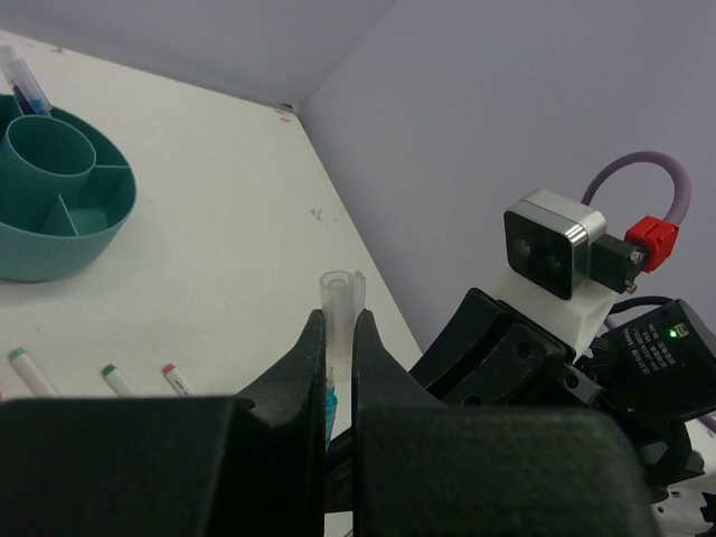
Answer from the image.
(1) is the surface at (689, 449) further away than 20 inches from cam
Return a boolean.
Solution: False
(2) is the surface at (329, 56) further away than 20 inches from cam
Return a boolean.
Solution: True
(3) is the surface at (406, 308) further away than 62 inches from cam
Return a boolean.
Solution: False
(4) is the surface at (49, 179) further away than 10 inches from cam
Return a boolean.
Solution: True
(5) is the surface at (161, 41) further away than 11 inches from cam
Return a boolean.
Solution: True
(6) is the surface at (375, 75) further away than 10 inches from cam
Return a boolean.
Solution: True
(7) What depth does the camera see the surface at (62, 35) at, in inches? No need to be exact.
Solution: 23 inches
